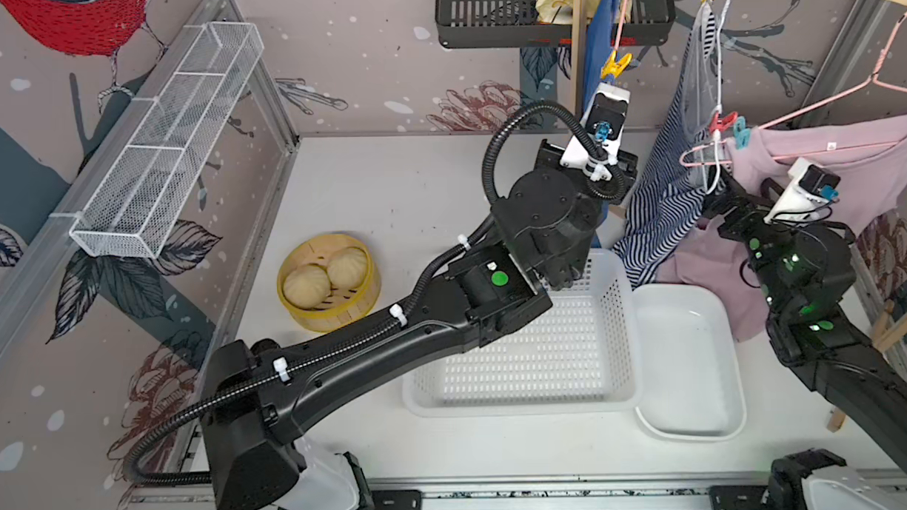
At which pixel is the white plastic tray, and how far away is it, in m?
(684, 375), 0.882 m
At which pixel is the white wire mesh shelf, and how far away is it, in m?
(129, 212), 0.708 m
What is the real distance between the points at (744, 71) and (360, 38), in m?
0.83
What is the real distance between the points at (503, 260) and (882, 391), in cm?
39.1
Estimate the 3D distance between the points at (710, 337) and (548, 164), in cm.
54.6
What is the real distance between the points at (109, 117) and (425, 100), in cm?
60.7
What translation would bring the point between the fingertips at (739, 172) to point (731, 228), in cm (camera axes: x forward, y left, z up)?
-7.2, 3.9, -7.3
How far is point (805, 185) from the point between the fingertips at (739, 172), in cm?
12.2
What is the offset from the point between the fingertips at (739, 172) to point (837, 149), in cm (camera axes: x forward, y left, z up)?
-6.9, -9.9, 2.9
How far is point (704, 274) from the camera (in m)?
0.97
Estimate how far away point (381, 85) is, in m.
1.20
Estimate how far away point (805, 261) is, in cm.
57.9
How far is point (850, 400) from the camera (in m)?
0.55
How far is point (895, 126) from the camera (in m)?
0.69
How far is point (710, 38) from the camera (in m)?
0.86
